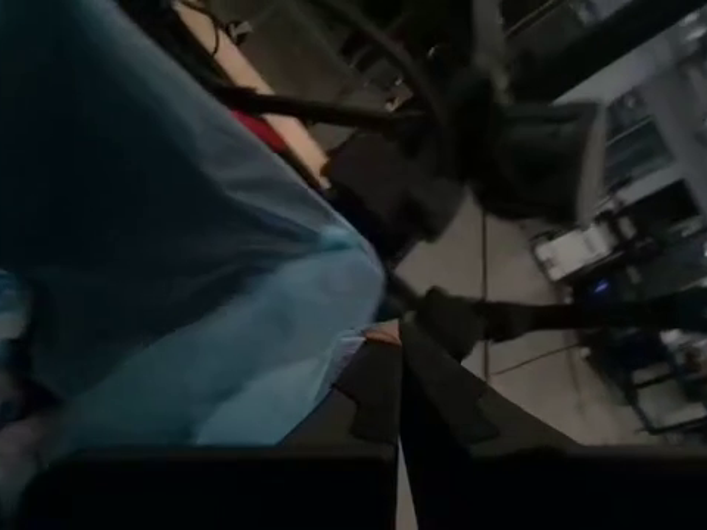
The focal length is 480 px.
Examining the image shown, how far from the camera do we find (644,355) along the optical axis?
4.934 m

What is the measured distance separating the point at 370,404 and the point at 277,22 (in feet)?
10.511

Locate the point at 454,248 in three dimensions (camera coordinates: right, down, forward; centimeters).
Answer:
(75.7, -12.7, 358.0)

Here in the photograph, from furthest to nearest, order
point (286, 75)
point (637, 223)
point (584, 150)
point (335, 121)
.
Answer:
1. point (637, 223)
2. point (286, 75)
3. point (335, 121)
4. point (584, 150)

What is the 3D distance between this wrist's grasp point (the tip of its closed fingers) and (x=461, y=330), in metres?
0.621

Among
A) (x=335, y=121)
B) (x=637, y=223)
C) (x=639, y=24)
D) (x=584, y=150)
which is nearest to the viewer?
(x=584, y=150)

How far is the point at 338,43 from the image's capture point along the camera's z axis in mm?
3021

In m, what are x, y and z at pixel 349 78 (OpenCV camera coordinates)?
(-0.024, -1.199, 3.074)

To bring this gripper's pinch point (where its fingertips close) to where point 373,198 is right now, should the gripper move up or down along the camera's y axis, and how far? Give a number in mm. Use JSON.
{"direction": "up", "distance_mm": 58}

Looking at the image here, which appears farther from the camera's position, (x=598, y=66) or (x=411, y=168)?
(x=598, y=66)

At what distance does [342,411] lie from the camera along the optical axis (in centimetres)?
6.7

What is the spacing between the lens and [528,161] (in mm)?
270

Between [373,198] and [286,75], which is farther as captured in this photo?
[286,75]

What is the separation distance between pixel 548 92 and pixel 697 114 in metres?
5.188

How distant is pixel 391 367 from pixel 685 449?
5.1cm

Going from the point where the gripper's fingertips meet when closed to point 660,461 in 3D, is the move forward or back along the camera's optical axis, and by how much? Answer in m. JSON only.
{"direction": "back", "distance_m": 0.074}

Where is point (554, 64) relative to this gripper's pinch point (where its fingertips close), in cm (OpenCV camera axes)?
(19.9, -23.0, 38.6)

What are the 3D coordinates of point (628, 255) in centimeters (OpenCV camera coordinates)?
(277.0, -9.6, 475.4)

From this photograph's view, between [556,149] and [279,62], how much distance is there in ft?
8.843

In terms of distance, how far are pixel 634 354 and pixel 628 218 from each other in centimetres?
144.2

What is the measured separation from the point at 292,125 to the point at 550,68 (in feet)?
1.284

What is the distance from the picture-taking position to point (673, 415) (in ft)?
15.784

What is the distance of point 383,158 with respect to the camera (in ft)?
0.910

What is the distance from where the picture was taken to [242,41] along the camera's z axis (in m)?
2.489

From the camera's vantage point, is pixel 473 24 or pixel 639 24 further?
pixel 639 24

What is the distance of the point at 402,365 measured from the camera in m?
0.087

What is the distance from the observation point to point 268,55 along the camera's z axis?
262.6cm
